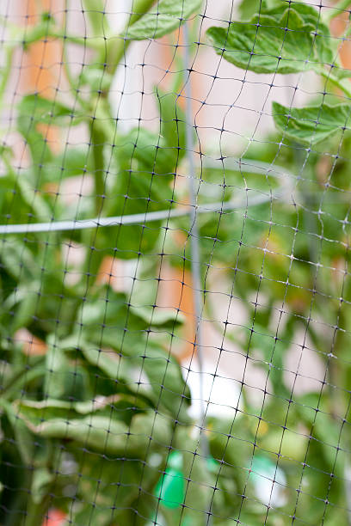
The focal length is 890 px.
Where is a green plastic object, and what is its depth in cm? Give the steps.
Location: (172, 482)
Opposite edges: (168, 507), (176, 451)
Span in the image = √((176 - 168)² + (507 - 451)²) = 57 px
Actual span ≈ 5.9 cm
Depth = focal length × actual span / span in the image = 890 × 5.9 / 57 = 92.1 cm
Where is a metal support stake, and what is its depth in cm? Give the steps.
Location: (193, 256)
Opposite edges: (183, 26), (207, 521)
Span in the image = √((207 - 183)² + (521 - 26)²) = 496 px
Actual span ≈ 43.2 cm
Depth = focal length × actual span / span in the image = 890 × 43.2 / 496 = 77.5 cm
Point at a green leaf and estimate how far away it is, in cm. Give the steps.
Location: (97, 428)
Opposite edges: (18, 414), (169, 438)
Span in the image = √((169 - 18)² + (438 - 414)²) = 153 px
Actual span ≈ 14.1 cm
Depth = focal length × actual span / span in the image = 890 × 14.1 / 153 = 82.0 cm
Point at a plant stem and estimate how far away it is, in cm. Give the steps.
Location: (98, 164)
Opposite edges: (94, 121), (100, 213)
Span in the image = √((100 - 94)² + (213 - 121)²) = 92 px
Actual span ≈ 9.1 cm
Depth = focal length × actual span / span in the image = 890 × 9.1 / 92 = 88.0 cm
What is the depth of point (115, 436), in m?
0.821
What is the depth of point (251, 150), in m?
1.024
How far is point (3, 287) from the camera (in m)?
0.902
